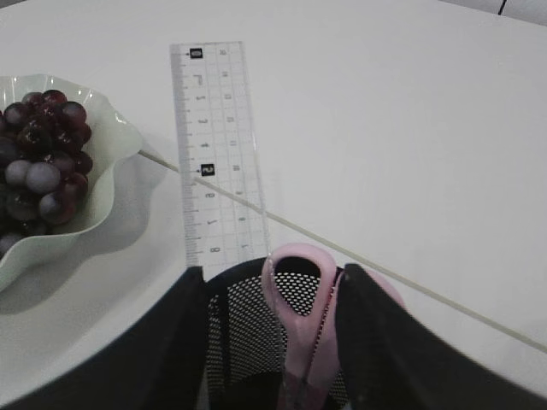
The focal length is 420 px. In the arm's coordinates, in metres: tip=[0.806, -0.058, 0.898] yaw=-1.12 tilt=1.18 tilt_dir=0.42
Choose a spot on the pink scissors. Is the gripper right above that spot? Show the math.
Pink scissors: at (299, 342)
Where the gripper would land: (252, 392)
Offset right in the image ≈ 0.014 m
Offset up in the image ≈ 0.000 m
Image right, in the arm's axes = (cos(yaw), sin(yaw)) = (cos(-1.12), sin(-1.12)) = (0.436, -0.900)
Image up, in the arm's axes = (-sin(yaw), cos(yaw)) = (0.900, 0.436)
Move = offset right × image right + offset up × image up = 0.014 × (0.436, -0.900) + 0.000 × (0.900, 0.436) = (0.006, -0.013) m
Target = tip + move = (0.806, -0.058) + (0.006, -0.013) = (0.812, -0.071) m
Distance to move = √(0.006² + (-0.013)²) = 0.014 m
Lined up (within 0.02 m)? 0.014 < 0.02, so yes
